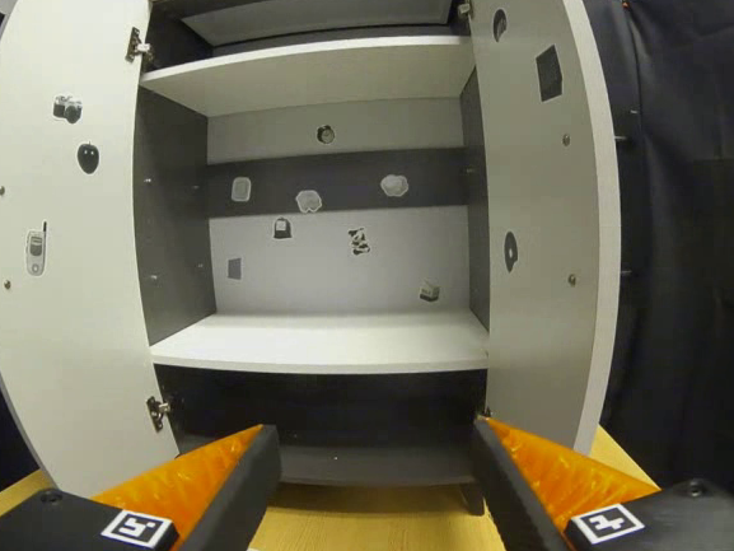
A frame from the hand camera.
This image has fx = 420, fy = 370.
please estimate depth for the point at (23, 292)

29.2 cm

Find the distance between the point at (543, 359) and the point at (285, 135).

64.3 cm

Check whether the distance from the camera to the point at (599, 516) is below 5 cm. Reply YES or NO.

NO

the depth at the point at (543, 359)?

29.5 cm

